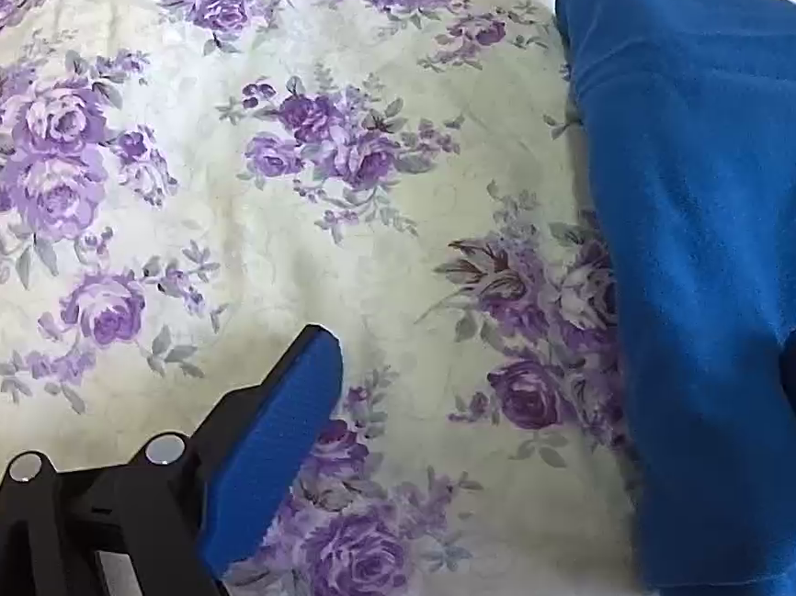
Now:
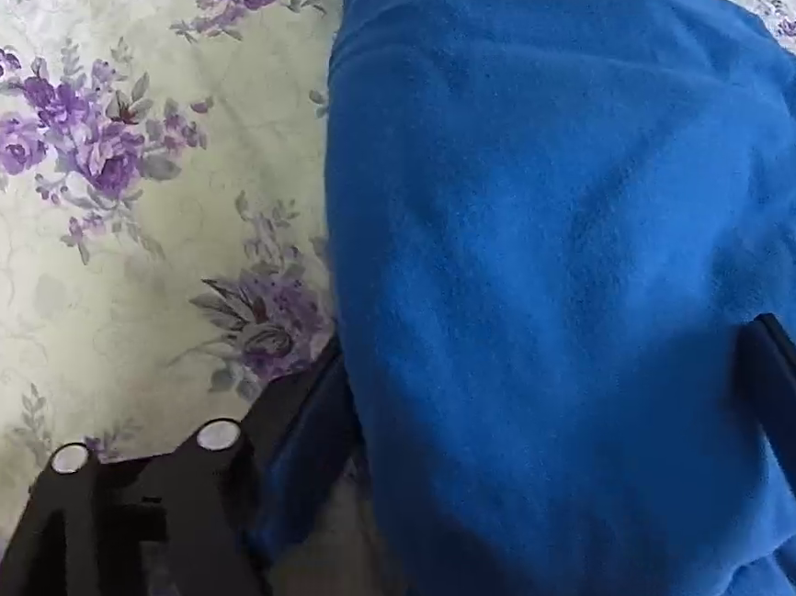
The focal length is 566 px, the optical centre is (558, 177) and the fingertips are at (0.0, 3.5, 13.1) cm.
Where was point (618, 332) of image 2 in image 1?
out of view
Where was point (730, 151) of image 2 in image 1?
out of view
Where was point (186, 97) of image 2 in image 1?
[439, 117]
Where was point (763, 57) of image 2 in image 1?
out of view
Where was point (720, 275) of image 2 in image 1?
out of view
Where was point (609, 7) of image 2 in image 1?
out of view
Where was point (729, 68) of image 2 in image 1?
out of view
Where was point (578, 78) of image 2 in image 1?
[783, 100]
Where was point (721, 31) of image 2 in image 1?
out of view
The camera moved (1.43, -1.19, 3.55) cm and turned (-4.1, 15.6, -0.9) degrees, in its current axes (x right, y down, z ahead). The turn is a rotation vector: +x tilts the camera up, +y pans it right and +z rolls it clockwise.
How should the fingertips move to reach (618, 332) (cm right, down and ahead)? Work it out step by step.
Same point in image 1: out of view, so can't triangulate
Estimated depth ≈ 9.6 cm
Right of the camera = (x - centre x) * depth / focal length = (618 - 558) * 9.6 / 566 = 1.0 cm
Down from the camera = (y - centre y) * depth / focal length = (332 - 177) * 9.6 / 566 = 2.6 cm
Offset = (right, down, depth) - fingertips = (1.0, 2.6, 9.6) - (0.0, 3.5, 13.1) = (1.0, -0.9, -3.5) cm
Is that point where the fingertips would close? maybe
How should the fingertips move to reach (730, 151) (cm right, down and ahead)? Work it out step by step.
Same point in image 1: out of view, so can't triangulate
Estimated depth ≈ 13.0 cm
Right of the camera = (x - centre x) * depth / focal length = (730 - 558) * 13.0 / 566 = 4.0 cm
Down from the camera = (y - centre y) * depth / focal length = (151 - 177) * 13.0 / 566 = -0.6 cm
Offset = (right, down, depth) - fingertips = (4.0, -0.6, 13.0) - (0.0, 3.5, 13.1) = (4.0, -4.1, -0.1) cm
Is that point where the fingertips would close? no
